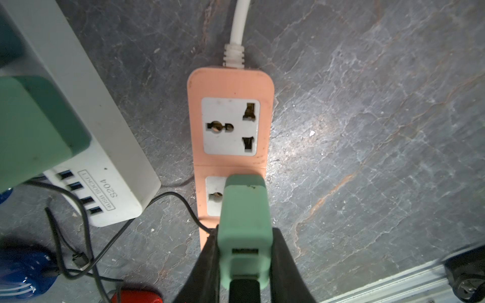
Query: Before grasping the white USB power strip at column 110, row 167, what lateral and vertical alignment move is needed?
(A) 87 millimeters right / 27 millimeters up
(B) 87 millimeters right / 27 millimeters down
(C) 87 millimeters left / 27 millimeters up
(D) 87 millimeters left / 27 millimeters down
Result: (C)
Query: how much the gripper must go left-right, up-down and front-back for touching the orange power strip at column 230, row 83?
(A) 8 millimeters left / 75 millimeters down / 35 millimeters forward
(B) 8 millimeters left / 75 millimeters up / 35 millimeters forward
Result: (B)
Query: how far r the fingers from the green USB adapter at column 245, row 210
(A) 20 millimeters
(B) 41 millimeters
Result: (A)
Query: How far in the gripper's pointing direction does the white USB power strip at column 110, row 167 lie beyond the fingertips?
(A) 66 millimeters
(B) 30 millimeters
(C) 14 millimeters
Result: (B)
